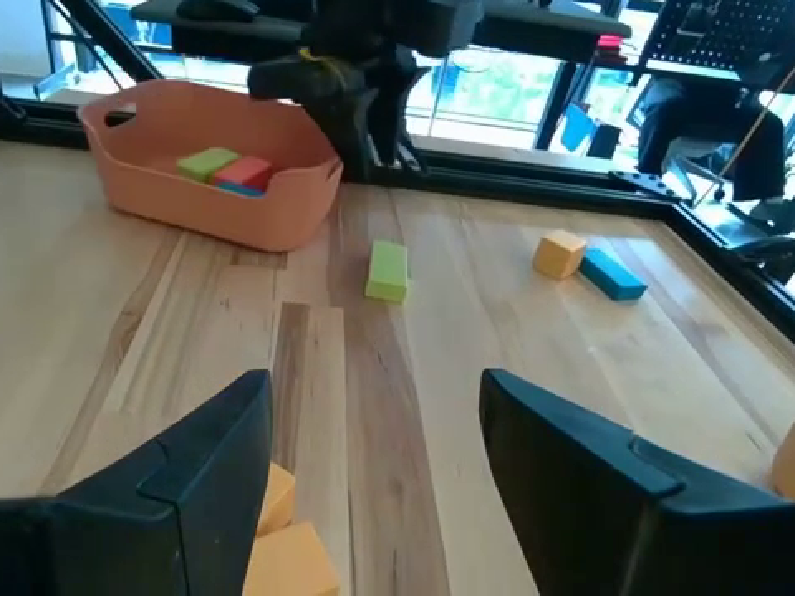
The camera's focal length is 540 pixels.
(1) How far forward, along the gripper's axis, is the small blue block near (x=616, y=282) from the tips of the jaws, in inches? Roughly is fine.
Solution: 13 inches.
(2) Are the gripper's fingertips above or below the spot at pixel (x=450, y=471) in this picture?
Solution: Above.
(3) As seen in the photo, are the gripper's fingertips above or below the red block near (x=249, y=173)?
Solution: Below.
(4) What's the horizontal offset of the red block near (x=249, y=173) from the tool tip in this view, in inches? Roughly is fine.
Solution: 3 inches to the left.
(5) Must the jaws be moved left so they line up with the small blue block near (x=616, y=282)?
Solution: No.
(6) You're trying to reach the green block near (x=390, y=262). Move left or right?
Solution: Right.
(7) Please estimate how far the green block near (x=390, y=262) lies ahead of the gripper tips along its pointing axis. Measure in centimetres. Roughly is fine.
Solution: 31 centimetres.
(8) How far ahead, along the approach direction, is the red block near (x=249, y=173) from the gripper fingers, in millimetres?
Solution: 381 millimetres.
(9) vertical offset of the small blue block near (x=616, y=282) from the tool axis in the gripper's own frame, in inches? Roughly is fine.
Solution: 3 inches down.
